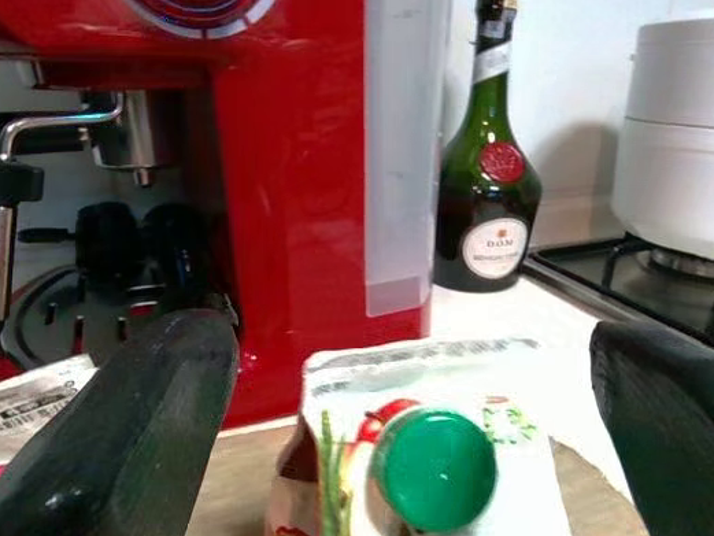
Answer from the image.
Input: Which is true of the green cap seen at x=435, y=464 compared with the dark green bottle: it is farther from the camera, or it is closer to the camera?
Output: Closer.
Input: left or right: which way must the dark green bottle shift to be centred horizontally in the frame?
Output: Left.
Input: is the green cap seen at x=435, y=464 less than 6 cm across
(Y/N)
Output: Y.
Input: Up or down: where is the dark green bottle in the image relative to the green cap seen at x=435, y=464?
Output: Up.
